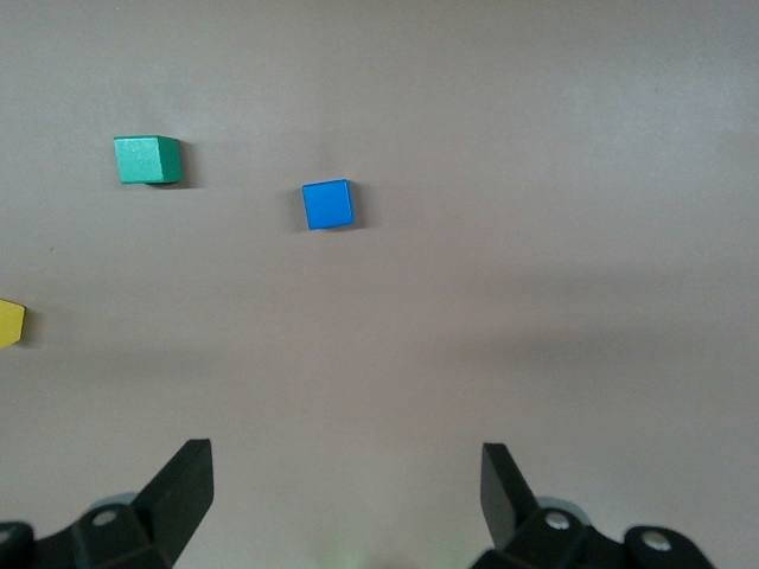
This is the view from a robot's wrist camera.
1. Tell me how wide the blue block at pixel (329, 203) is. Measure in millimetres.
The blue block at pixel (329, 203) is approximately 55 mm in width.
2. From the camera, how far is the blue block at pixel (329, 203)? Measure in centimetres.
The distance between the lens and the blue block at pixel (329, 203) is 50.2 cm.
